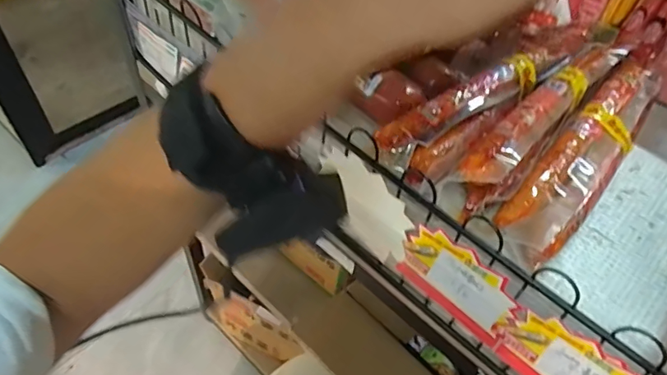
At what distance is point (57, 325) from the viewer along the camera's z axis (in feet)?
0.912

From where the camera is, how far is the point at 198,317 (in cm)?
128.1

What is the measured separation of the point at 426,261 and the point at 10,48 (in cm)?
150.3

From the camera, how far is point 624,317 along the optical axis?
1.181ft

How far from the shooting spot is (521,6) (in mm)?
191

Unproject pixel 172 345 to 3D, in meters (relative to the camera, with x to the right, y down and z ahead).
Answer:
(-0.427, 0.422, 1.275)

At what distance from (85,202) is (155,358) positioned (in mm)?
1169

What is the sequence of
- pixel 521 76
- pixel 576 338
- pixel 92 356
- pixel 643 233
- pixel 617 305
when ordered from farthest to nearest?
1. pixel 92 356
2. pixel 521 76
3. pixel 643 233
4. pixel 617 305
5. pixel 576 338

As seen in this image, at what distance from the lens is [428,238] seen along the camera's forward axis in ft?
1.262

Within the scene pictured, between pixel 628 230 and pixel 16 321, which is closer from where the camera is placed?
pixel 16 321

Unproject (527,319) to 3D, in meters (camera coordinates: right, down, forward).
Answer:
(0.141, 0.096, 0.347)

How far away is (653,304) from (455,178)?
182 millimetres

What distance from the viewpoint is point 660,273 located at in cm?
39.0

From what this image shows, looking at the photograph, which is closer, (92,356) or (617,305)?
(617,305)

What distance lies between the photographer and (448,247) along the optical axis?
14.70 inches

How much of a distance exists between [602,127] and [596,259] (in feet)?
0.420

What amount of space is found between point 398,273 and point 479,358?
10.6 cm

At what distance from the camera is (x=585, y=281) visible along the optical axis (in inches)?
14.92

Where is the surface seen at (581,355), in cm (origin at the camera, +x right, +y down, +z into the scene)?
(17.1, 11.6, 32.7)

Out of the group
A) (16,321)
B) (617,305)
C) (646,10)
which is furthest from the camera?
(646,10)

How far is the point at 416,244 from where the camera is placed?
0.393 metres

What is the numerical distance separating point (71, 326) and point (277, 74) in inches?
7.70

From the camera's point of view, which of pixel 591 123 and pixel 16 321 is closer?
pixel 16 321
